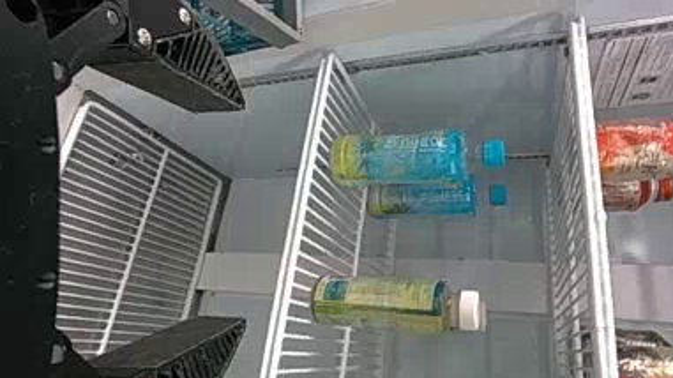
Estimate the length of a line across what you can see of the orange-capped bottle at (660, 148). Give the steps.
Actual size ~ 5.7 cm
Opposite edges: (660, 120), (660, 177)
Size in the image = 177 - 120 = 57 px
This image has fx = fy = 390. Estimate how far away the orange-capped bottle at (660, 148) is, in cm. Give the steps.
Depth = focal length * actual size / size in the image = 390 * 5.7 / 57 = 39.0 cm
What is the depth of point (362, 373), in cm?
63.7
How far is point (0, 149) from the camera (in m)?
0.066
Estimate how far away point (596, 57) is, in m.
0.455
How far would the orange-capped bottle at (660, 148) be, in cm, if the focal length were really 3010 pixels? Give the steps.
Depth = focal length * actual size / size in the image = 3010 * 5.7 / 57 = 301.0 cm
